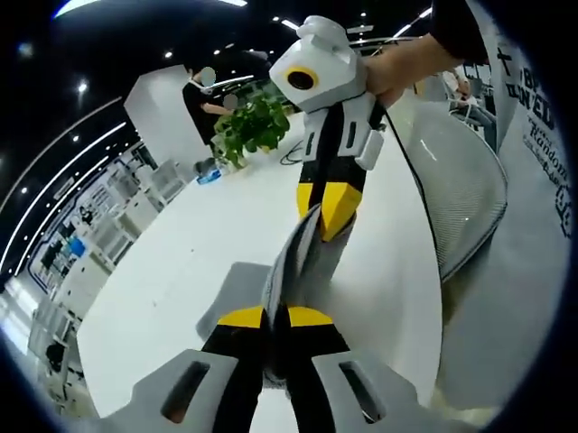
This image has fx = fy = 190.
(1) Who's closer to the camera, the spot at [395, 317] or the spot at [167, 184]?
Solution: spot at [395, 317]
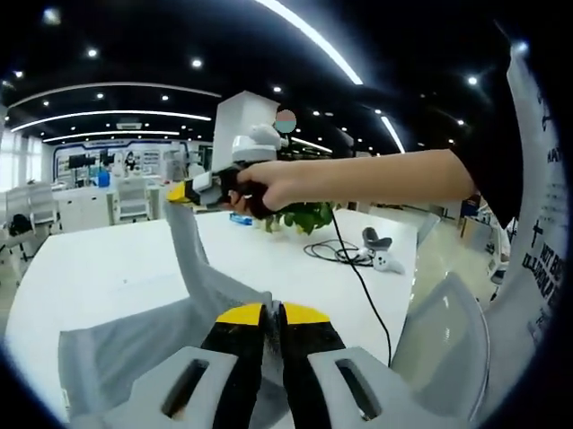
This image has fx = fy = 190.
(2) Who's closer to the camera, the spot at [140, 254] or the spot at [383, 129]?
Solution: spot at [140, 254]
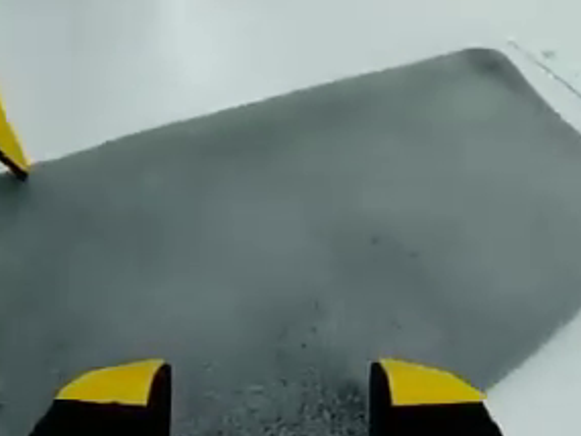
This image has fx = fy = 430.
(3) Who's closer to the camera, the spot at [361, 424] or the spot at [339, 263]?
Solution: spot at [361, 424]
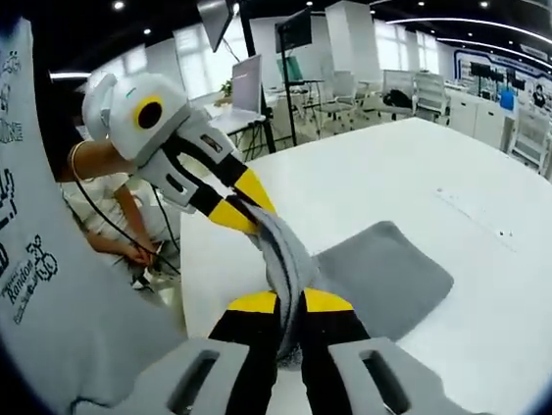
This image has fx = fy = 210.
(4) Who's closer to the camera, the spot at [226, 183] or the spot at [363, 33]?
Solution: spot at [226, 183]
